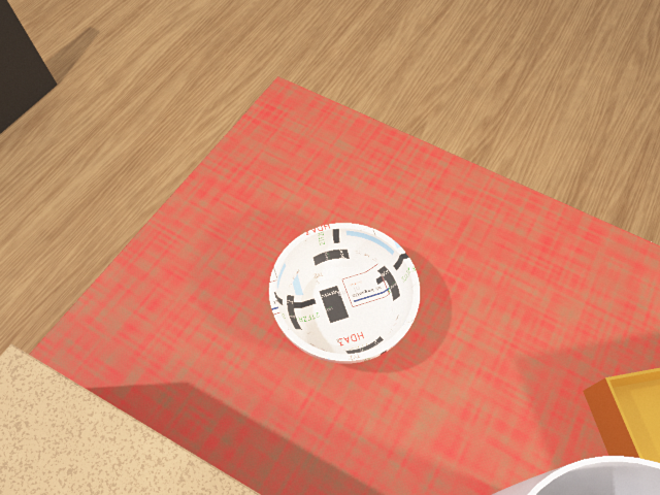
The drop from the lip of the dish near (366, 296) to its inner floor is 1.2 inches.
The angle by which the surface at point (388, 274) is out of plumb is 37°.
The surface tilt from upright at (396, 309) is 38°.
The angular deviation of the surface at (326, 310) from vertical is 90°.
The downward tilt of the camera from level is 61°.
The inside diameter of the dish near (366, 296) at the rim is 3.5 inches.
